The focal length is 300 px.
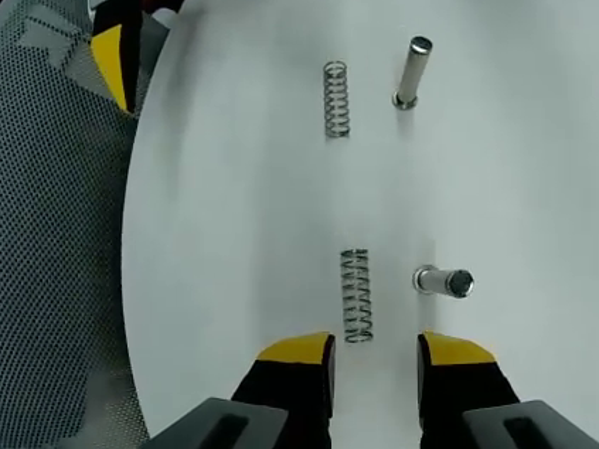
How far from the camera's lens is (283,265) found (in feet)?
0.562

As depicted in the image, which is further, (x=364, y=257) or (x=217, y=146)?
(x=217, y=146)

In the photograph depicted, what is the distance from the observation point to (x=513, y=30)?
0.172m

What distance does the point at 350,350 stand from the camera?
0.157m

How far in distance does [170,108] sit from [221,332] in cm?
16.4

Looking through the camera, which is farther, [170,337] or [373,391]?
[170,337]

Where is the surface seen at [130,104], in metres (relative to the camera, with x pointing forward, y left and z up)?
(0.127, 0.089, 0.058)

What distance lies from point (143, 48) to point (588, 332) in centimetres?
43.6

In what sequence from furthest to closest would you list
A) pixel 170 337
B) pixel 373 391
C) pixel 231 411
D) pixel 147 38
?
pixel 147 38 → pixel 170 337 → pixel 373 391 → pixel 231 411

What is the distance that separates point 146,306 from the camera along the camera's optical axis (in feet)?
0.602

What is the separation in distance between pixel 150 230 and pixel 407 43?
0.227 meters

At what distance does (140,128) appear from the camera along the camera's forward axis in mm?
209

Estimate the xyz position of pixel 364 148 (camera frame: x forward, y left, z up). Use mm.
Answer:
(175, -39, 46)

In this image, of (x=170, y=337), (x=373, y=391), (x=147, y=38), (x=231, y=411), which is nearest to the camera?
(x=231, y=411)

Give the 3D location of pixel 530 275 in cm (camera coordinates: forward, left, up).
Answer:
(14.4, -14.0, -3.4)

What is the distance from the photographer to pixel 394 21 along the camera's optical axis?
7.45 inches

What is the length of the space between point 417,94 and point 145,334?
248 mm

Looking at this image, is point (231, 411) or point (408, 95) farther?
point (408, 95)

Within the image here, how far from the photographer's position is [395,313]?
0.512 ft

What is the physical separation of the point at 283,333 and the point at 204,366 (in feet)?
0.195

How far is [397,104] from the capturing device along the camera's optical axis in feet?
0.576

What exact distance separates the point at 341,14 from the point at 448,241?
19.2 centimetres

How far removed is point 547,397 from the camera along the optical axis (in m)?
0.125
